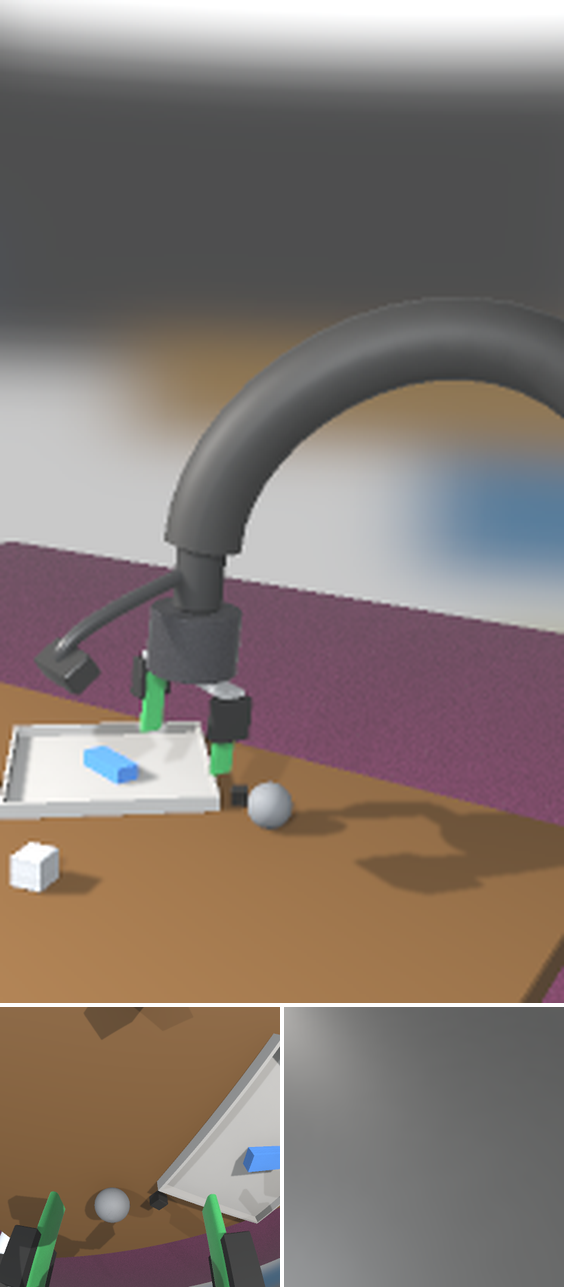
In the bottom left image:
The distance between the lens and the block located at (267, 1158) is 0.200 meters.
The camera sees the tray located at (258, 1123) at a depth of 0.191 meters.
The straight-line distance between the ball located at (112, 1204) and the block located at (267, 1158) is 0.187 meters.
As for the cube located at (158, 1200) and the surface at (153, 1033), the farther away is the cube located at (158, 1200).
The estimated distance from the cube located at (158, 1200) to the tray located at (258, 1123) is 0.147 meters.
